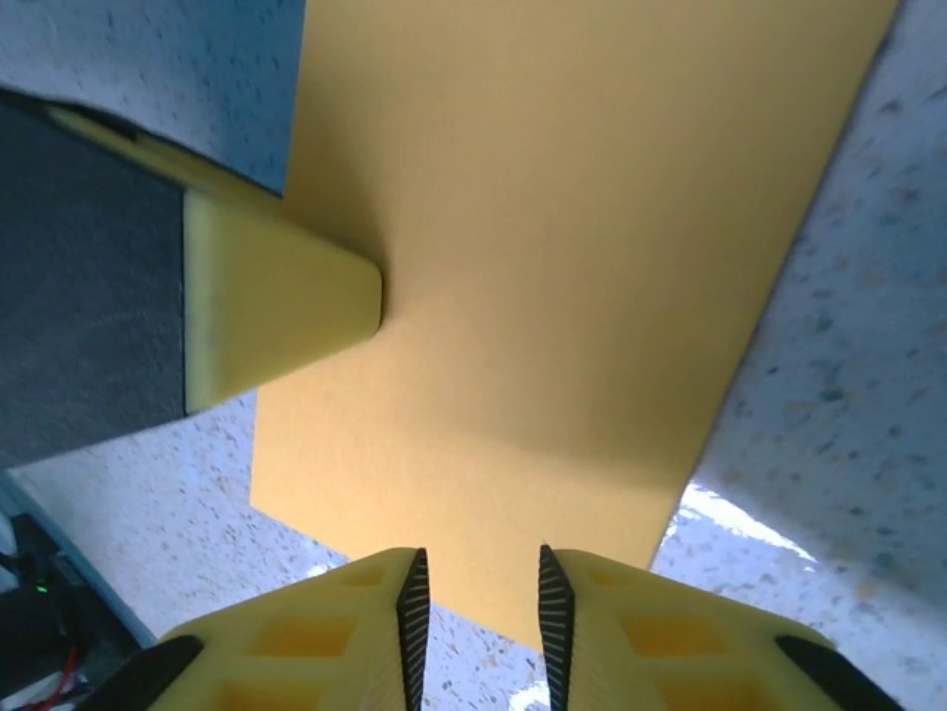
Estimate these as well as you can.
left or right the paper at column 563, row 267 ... right
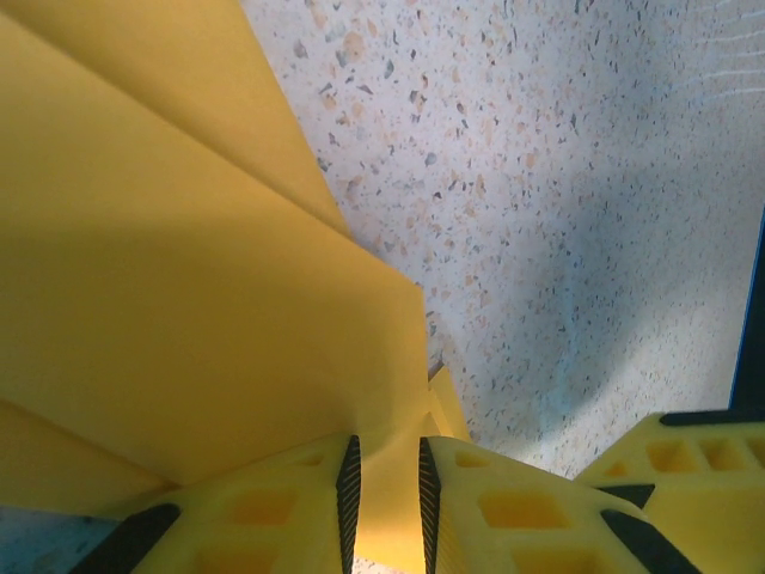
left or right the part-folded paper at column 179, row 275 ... left
